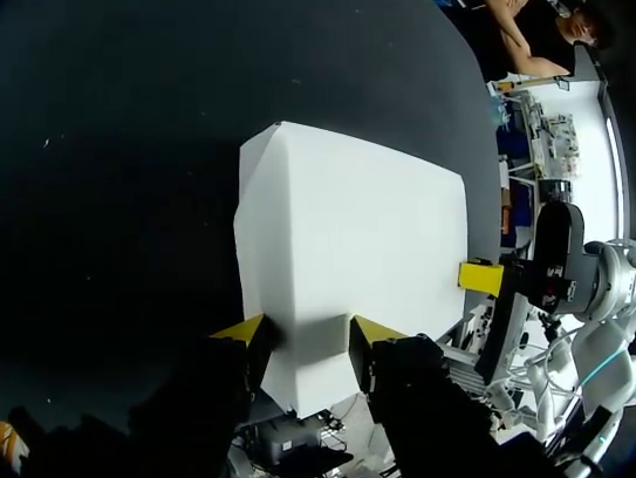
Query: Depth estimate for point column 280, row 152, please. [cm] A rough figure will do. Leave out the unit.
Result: 9
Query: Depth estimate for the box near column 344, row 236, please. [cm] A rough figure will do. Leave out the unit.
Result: 11
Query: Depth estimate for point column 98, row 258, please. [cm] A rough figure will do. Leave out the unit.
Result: 8
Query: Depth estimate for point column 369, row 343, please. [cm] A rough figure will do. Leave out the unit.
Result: 8
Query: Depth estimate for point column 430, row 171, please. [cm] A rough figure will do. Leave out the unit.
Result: 16
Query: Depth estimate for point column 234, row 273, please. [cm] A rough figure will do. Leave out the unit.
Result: 13
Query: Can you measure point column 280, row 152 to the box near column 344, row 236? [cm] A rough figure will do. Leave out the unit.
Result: 4
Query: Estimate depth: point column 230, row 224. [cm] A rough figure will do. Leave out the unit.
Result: 12
